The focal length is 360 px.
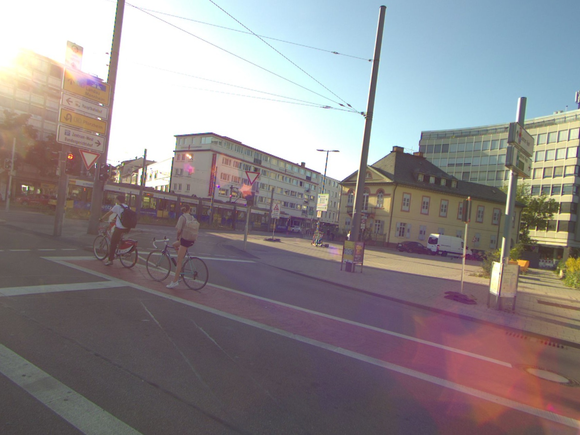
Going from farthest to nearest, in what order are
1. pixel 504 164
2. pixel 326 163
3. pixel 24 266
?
pixel 326 163
pixel 504 164
pixel 24 266

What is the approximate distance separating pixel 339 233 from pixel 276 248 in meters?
26.6

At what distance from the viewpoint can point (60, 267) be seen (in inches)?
302

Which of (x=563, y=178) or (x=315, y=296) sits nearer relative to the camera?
(x=315, y=296)

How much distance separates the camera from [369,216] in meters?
53.8

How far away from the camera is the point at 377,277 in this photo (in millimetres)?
14140

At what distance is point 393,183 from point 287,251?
104ft

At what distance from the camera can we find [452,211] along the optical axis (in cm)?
5548

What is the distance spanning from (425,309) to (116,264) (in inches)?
322

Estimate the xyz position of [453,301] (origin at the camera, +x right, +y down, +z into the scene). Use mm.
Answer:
(4799, 2388, 10741)

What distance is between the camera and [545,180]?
70.4 meters

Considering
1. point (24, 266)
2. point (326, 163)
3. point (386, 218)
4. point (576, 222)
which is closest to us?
point (24, 266)

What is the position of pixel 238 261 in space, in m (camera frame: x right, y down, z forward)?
(-2.08, 1.69, 14.19)

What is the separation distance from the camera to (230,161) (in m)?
69.7

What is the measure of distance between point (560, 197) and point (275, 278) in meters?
75.4

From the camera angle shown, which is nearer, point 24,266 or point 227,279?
point 24,266

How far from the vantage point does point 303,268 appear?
14.5m

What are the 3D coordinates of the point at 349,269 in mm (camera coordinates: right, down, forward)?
(2478, 2110, 15008)

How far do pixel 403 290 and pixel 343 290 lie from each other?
2.31 metres

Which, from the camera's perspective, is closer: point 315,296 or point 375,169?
point 315,296

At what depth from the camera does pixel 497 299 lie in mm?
12108

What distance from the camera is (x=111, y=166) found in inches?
653

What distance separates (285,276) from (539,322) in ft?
22.7
